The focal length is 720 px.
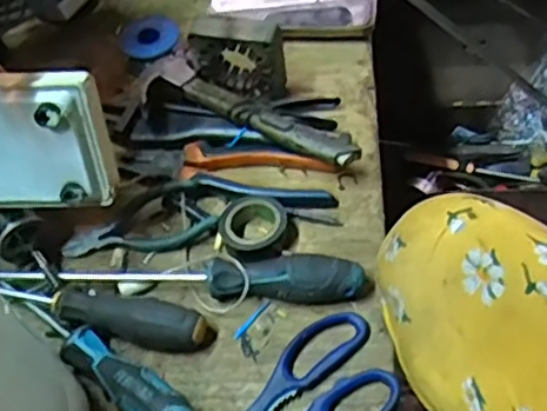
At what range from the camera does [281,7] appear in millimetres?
773

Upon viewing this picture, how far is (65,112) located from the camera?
48.3cm

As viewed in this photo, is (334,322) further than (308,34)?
No

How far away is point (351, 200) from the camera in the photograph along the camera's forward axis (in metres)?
0.579

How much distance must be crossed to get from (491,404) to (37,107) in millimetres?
347

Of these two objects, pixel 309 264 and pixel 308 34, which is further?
pixel 308 34

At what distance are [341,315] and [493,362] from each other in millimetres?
119

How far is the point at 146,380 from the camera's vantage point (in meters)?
0.478

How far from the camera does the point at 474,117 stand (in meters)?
0.923

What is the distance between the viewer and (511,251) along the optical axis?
44.8 cm

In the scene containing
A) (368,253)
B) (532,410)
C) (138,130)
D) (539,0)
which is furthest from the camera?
(539,0)

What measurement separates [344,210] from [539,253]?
0.172 metres

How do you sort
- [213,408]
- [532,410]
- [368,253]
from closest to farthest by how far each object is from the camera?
[532,410]
[213,408]
[368,253]

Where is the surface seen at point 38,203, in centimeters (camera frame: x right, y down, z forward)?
(-16.2, -0.2, 52.4)

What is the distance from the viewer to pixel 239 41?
601 millimetres

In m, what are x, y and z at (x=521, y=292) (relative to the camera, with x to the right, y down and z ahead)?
(0.155, 0.055, 0.434)

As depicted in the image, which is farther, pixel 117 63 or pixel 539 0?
pixel 539 0

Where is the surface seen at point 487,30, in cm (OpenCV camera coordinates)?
(27.2, -22.4, 89.1)

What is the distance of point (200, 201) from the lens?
0.599m

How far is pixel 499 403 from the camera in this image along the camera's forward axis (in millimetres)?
444

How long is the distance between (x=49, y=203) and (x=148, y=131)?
4.97 inches

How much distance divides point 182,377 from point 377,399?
0.137 metres

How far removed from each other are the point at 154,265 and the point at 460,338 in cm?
24.7
